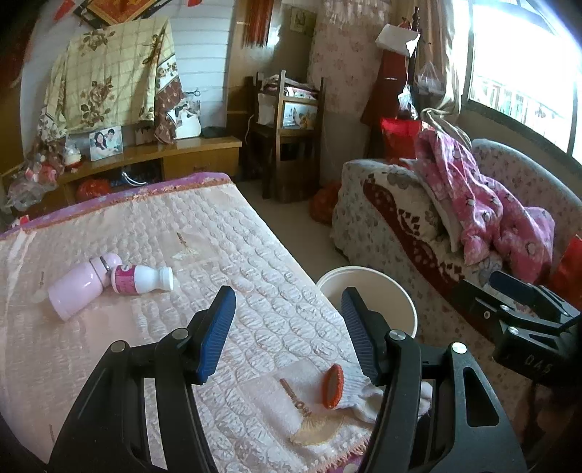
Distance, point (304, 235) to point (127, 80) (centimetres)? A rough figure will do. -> Close to 154 centimetres.
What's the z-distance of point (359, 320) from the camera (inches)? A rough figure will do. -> The camera is 4 inches from point (359, 320).
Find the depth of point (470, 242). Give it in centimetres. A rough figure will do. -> The depth is 54 centimetres.
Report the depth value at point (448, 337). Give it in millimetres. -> 588 millimetres.
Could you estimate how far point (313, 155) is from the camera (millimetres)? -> It's about 1546 millimetres away.
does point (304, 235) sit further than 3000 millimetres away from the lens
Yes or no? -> no
